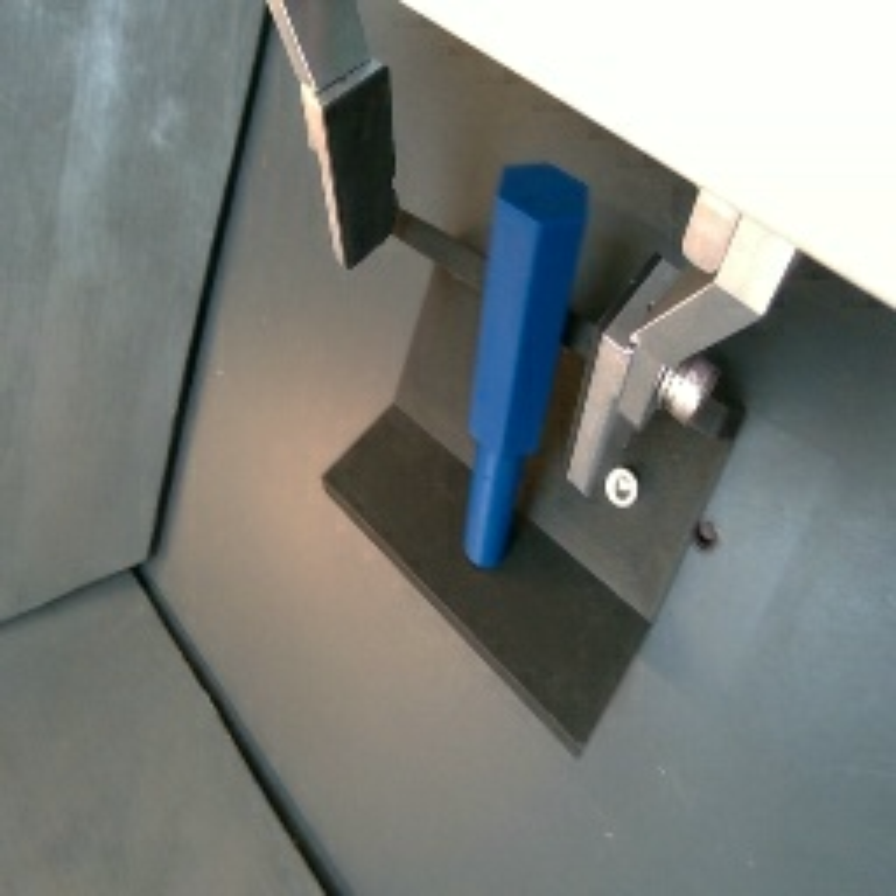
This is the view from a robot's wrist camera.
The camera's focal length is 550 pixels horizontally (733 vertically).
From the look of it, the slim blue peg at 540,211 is 4.5 inches from the camera.
